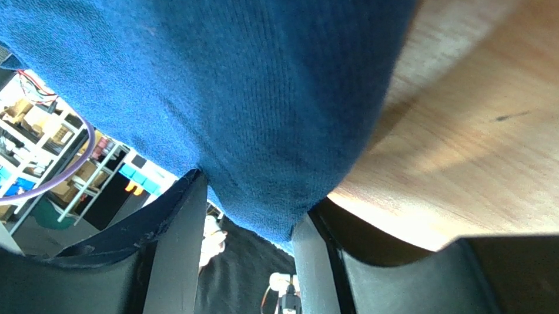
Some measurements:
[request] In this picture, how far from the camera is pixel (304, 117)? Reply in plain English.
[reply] I'd estimate 7.5cm.
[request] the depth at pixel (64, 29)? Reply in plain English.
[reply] Roughly 9.6cm from the viewpoint.
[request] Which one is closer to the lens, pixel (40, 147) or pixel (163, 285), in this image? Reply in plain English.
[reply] That's pixel (163, 285).
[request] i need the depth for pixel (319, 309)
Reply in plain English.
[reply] Around 8.9cm.
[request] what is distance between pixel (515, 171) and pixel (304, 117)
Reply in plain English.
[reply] It's about 3.6cm.
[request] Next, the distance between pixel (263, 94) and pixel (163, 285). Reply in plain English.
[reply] Approximately 4.6cm.
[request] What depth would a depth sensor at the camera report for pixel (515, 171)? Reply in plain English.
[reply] I'd say 6.3cm.
